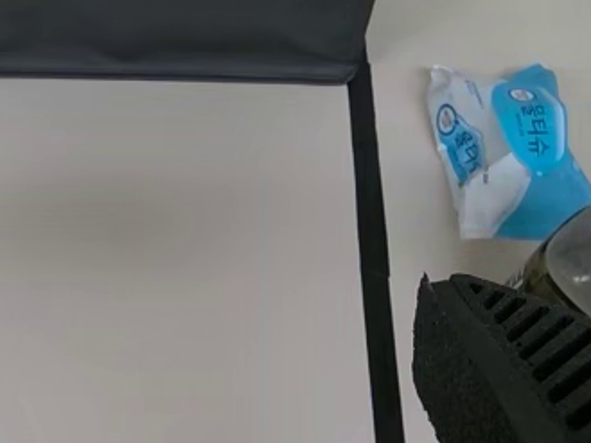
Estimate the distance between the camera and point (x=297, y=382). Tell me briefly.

Point (x=297, y=382) lies at roughly 43.8 cm from the camera.

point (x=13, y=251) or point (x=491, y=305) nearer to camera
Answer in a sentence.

Weighing point (x=13, y=251) against point (x=491, y=305) for camera distance, the nearer is point (x=491, y=305).

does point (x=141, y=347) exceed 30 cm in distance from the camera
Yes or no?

Yes.

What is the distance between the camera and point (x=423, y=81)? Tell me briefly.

By my estimate, point (x=423, y=81) is 55.6 cm from the camera.

